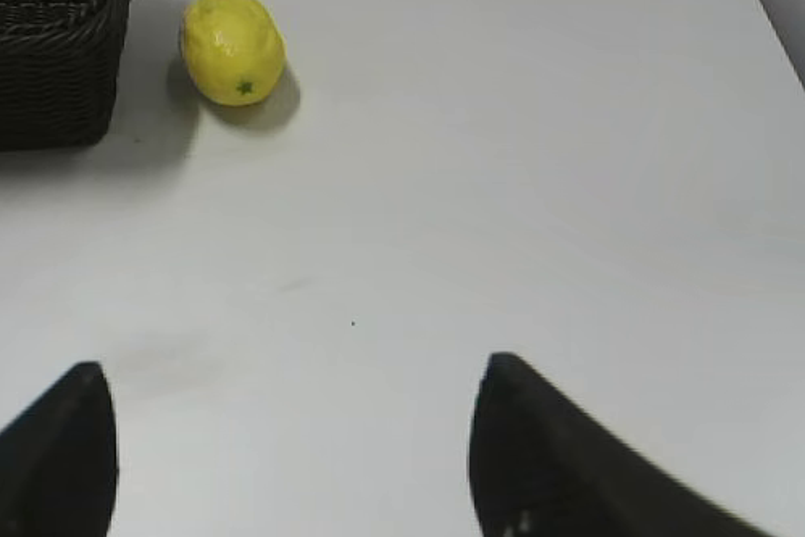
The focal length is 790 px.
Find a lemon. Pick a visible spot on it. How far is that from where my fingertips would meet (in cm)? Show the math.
Where the fingertips would meet: at (296, 425), depth ~ 12.1 cm
Lemon: at (233, 47), depth ~ 47.3 cm
Ahead = object depth - fingertip depth = 47.3 - 12.1 = 35.2 cm
Right of the fingertips ~ -4.1 cm
Down from the fingertips ~ -15.2 cm
Distance = sqrt(ahead**2 + right**2 + down**2) = sqrt(35.2**2 + (-4.1)**2 + (-15.2)**2) = 38.6 cm
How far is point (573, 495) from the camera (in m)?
0.090
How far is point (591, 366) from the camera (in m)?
0.379
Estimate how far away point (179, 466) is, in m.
0.374
